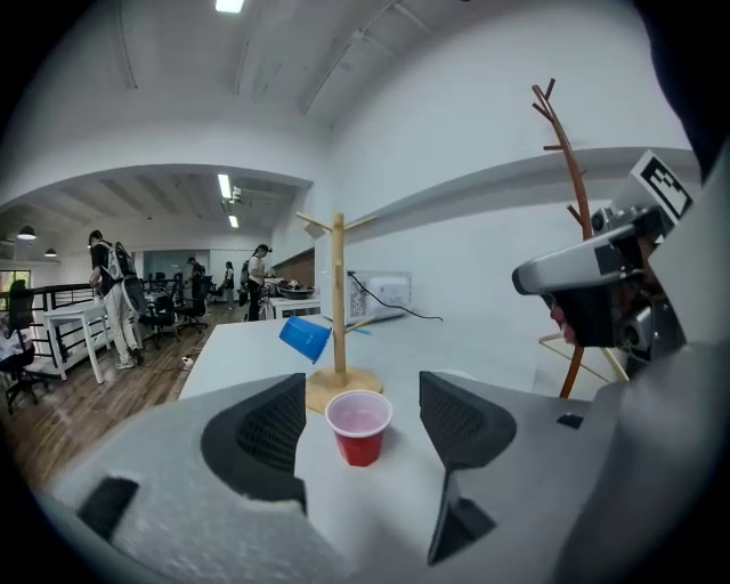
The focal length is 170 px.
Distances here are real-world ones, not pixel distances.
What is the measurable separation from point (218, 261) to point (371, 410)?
6.600 meters

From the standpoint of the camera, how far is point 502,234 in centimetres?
68.1

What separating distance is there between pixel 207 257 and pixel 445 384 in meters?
6.783

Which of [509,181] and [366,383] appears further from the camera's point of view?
[509,181]

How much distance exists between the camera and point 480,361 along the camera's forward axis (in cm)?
39.9

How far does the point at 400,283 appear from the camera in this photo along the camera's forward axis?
34.25 inches

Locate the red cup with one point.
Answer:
(359, 431)

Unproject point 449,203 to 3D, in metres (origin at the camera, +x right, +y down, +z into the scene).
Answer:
(0.512, -0.517, 0.898)

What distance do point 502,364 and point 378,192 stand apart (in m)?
1.291

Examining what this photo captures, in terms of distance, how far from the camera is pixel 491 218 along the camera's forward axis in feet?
2.354

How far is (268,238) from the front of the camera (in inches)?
211.13

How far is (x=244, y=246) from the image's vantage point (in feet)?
16.476

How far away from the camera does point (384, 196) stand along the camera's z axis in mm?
1146

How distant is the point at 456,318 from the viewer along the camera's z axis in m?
0.874

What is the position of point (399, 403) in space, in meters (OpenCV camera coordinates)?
(0.064, 0.203, 0.272)

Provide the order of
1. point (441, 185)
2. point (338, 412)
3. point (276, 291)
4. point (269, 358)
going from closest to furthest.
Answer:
1. point (338, 412)
2. point (269, 358)
3. point (441, 185)
4. point (276, 291)

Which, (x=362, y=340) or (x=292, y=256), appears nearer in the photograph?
(x=362, y=340)

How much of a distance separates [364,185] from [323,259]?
978 millimetres
